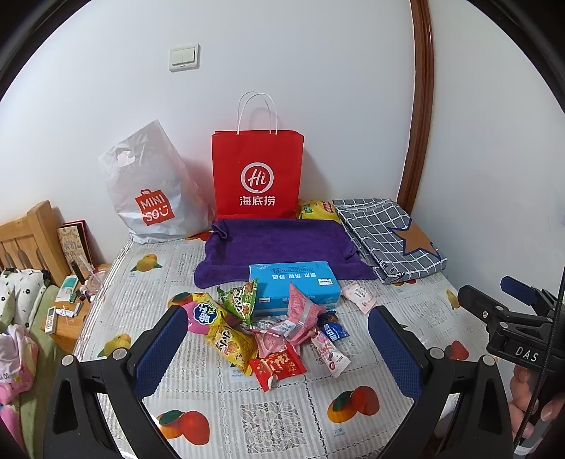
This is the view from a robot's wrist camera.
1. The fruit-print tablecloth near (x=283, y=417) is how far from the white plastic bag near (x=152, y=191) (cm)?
52.0cm
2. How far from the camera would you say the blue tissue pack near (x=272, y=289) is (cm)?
35.1cm
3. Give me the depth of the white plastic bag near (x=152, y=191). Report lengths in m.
0.443m
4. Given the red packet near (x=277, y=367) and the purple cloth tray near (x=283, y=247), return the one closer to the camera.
the red packet
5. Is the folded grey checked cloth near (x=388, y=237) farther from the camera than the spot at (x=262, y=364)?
yes
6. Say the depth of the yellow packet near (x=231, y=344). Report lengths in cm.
27.6cm
